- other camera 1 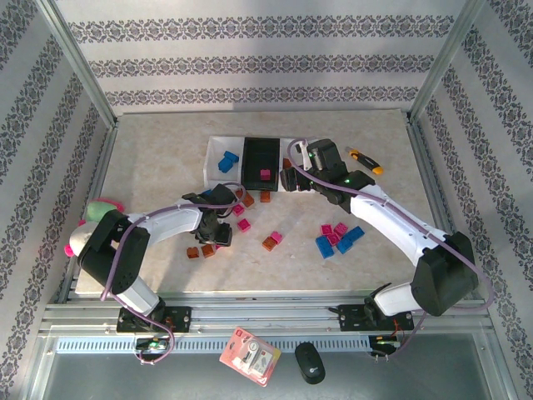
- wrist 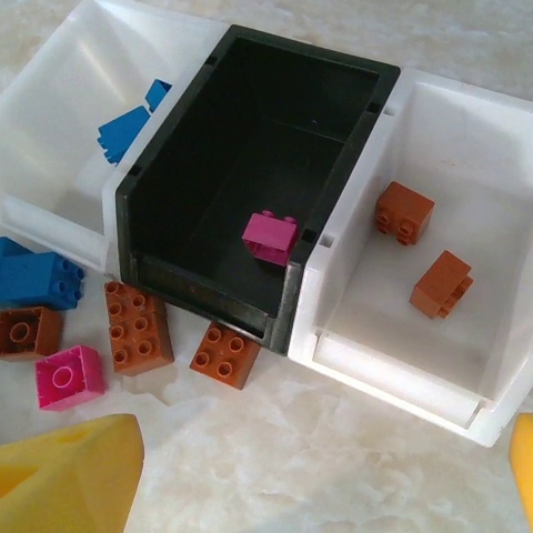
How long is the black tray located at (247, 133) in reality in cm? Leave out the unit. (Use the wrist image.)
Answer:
18.3
